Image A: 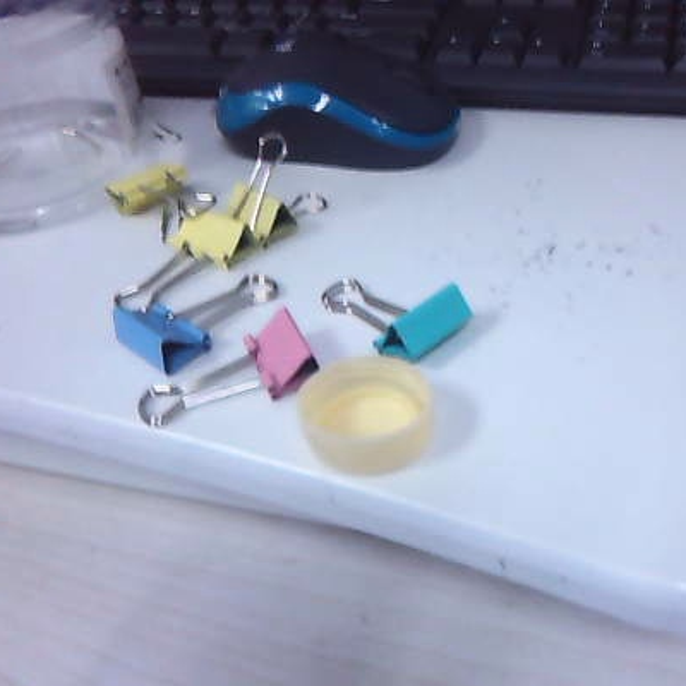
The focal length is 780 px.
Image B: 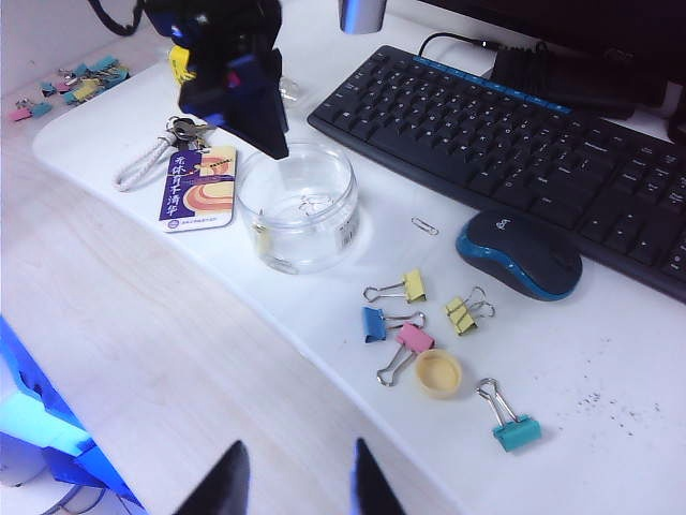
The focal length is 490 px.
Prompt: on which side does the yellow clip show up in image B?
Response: right

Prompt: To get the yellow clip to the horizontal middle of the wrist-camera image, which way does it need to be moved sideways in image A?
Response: right

